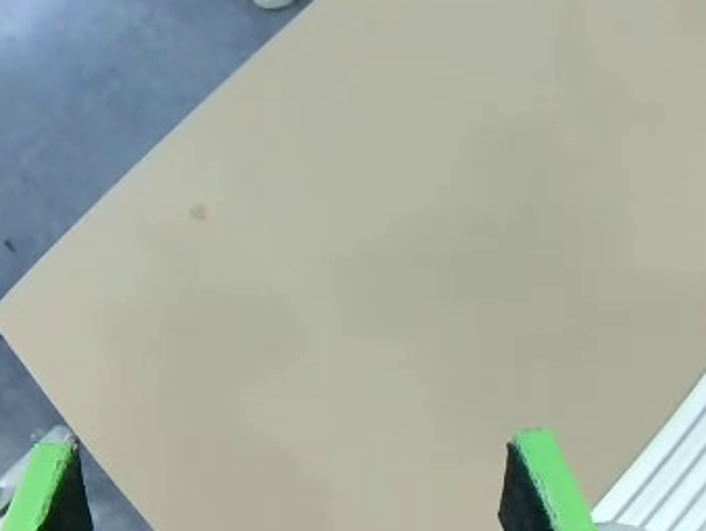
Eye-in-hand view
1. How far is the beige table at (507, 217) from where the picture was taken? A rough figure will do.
That's 76 cm.
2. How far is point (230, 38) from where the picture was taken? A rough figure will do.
That's 192 cm.
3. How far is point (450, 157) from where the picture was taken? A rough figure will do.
That's 79 cm.
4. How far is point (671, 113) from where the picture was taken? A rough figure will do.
That's 77 cm.
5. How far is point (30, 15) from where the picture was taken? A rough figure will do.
That's 205 cm.
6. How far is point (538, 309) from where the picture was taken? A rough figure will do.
That's 73 cm.
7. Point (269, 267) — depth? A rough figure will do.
Its depth is about 78 cm.
